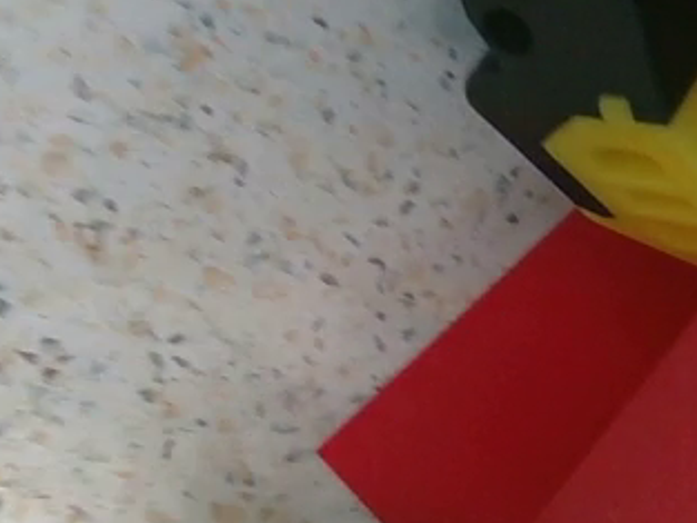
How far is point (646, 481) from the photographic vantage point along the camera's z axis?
0.12 meters

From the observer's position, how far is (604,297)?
0.15 meters

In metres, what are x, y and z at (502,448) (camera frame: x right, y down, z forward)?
(0.026, 0.032, 0.146)

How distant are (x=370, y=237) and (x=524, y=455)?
0.05 m

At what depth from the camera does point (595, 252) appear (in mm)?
155

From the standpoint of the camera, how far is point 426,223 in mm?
153

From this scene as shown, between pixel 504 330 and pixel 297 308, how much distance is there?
0.118 feet

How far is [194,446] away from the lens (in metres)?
0.14

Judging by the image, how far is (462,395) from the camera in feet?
0.48

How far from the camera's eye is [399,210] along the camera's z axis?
0.502ft

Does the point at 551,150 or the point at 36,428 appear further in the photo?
the point at 36,428

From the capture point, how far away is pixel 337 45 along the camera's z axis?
0.16 meters

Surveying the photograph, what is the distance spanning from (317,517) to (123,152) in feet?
0.22

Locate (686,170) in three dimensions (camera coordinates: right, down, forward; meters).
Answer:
(0.039, -0.011, 0.099)

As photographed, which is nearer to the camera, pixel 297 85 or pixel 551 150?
pixel 551 150

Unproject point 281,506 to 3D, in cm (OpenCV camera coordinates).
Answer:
(-1.1, 4.0, 14.1)

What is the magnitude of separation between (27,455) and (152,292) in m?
0.03

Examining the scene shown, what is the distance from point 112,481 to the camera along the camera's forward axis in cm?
13.8

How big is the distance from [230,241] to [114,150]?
0.079 feet

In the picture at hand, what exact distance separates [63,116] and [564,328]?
3.60 inches

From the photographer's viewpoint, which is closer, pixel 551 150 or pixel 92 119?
pixel 551 150
